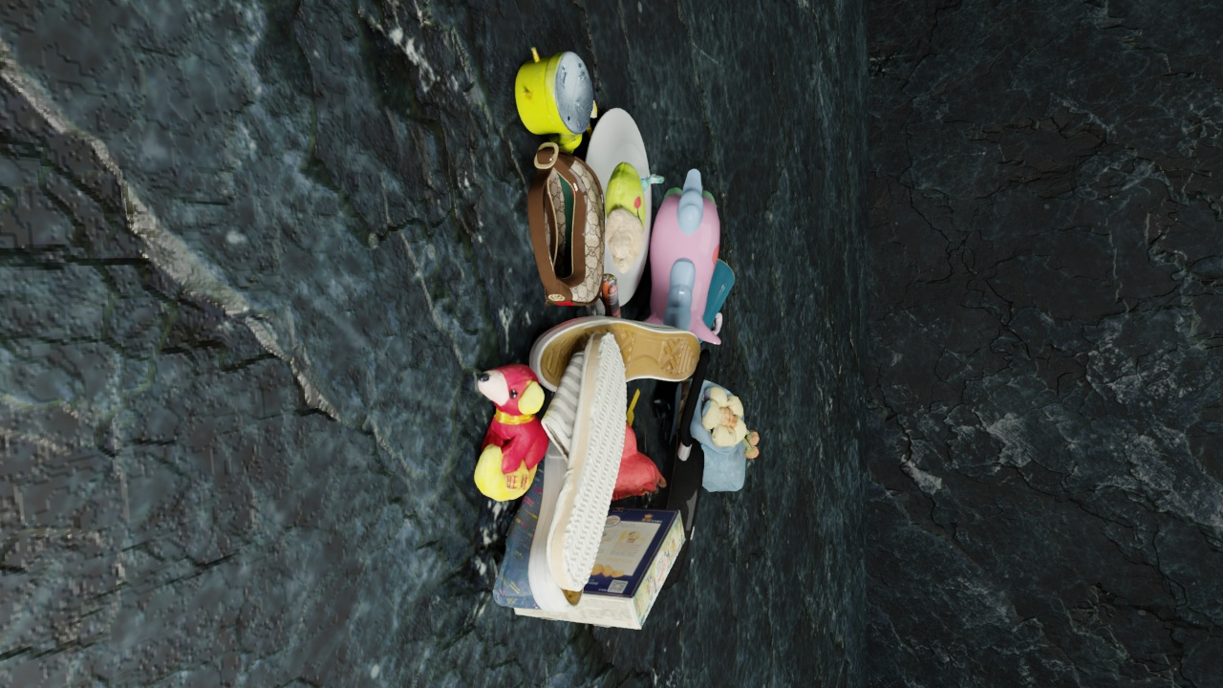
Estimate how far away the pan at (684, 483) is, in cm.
109.3
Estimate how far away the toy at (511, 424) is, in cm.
84.5
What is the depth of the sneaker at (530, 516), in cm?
89.1
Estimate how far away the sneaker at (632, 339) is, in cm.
99.8
